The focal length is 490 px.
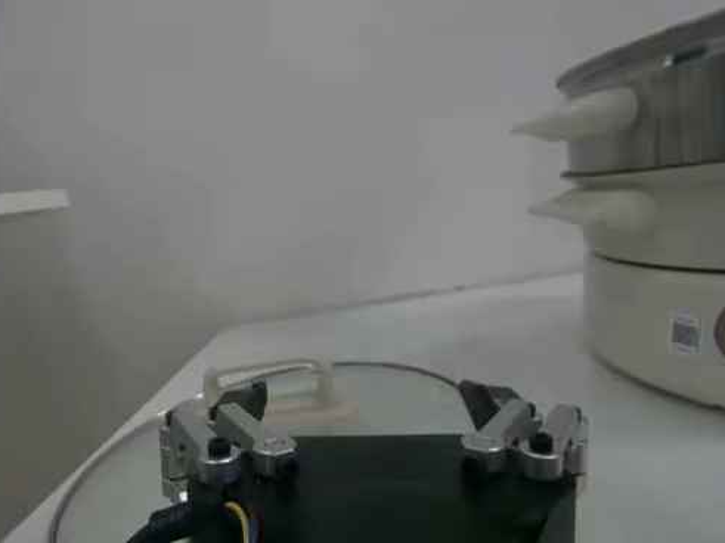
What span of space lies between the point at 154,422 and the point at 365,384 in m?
0.184

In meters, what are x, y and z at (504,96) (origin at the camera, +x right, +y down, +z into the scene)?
(0.182, -0.226, 0.635)

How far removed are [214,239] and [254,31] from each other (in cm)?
28.3

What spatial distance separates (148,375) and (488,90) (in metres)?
0.641

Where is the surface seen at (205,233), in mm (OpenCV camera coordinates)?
(-225, -54, 685)

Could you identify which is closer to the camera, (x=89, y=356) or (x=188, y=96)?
(x=188, y=96)

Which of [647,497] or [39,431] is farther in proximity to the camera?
[39,431]

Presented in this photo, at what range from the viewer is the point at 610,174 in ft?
1.004

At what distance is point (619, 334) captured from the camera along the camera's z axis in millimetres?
343

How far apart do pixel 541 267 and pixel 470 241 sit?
0.104 metres

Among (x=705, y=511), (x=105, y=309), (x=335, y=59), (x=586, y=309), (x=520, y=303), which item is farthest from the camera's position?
(x=105, y=309)

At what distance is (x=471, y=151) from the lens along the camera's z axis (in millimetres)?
651

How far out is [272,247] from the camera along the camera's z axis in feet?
2.250

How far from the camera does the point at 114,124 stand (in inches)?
25.88

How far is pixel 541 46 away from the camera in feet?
2.039

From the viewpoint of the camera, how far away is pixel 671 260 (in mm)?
292

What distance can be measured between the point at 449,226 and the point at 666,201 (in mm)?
395

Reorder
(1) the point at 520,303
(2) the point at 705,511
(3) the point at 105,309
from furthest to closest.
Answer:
(3) the point at 105,309 > (1) the point at 520,303 > (2) the point at 705,511

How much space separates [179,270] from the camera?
69.7 cm

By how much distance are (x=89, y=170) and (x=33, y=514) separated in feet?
1.669

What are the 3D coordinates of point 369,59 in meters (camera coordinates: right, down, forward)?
(0.009, -0.274, 0.631)

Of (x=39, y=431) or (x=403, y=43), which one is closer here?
(x=403, y=43)

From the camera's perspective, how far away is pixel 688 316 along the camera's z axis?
0.941ft
